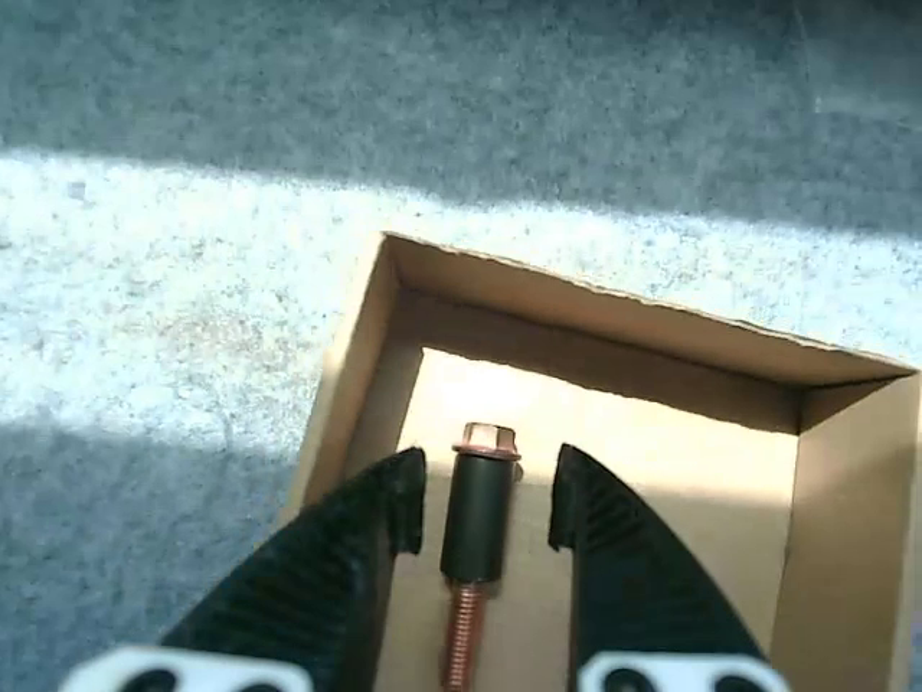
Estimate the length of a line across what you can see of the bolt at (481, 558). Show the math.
Physical size: about 1.7 cm
Opposite edges: (443, 554), (502, 561)
Size in the image = sqrt((502 - 443)^2 + (561 - 554)^2) = 59 px
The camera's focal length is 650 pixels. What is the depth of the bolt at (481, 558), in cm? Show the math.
Distance from the camera = focal length * physical size / size in the image = 650 * 1.7 / 59 = 18.7 cm
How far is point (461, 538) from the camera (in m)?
0.18
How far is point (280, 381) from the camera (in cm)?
20.2
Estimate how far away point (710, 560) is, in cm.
20.5
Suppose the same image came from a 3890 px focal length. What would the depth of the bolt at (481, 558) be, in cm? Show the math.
Distance from the camera = focal length * physical size / size in the image = 3890 * 1.7 / 59 = 112.1 cm
